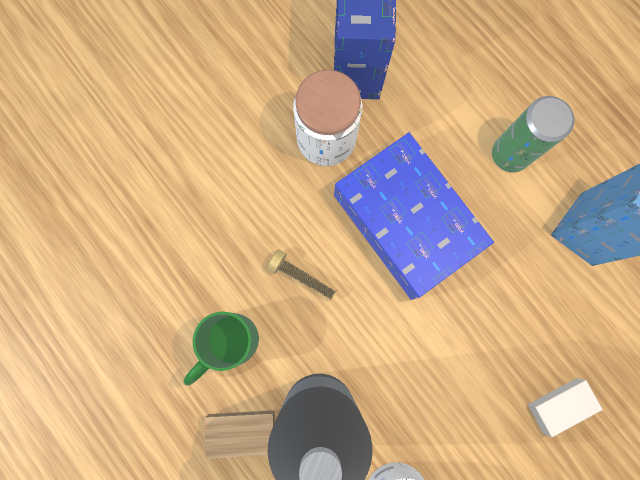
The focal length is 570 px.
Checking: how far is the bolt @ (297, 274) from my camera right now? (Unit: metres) 0.709 m.
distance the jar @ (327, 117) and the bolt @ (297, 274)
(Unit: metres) 0.200 m.
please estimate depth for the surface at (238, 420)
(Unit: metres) 0.676 m.
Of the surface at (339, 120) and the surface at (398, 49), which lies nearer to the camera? The surface at (339, 120).
